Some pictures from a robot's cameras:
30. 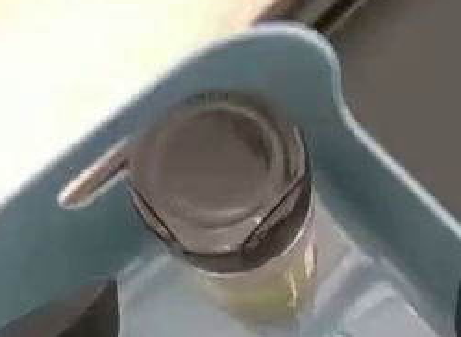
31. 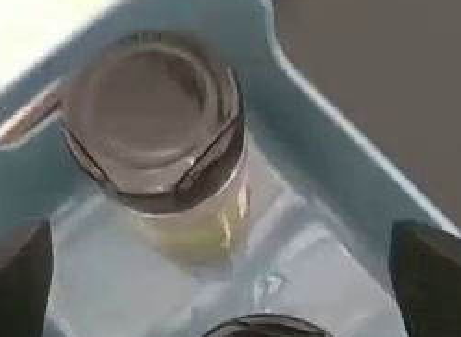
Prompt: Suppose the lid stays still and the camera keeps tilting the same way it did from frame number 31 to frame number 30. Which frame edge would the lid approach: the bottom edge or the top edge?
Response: the bottom edge

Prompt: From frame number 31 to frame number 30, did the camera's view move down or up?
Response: up

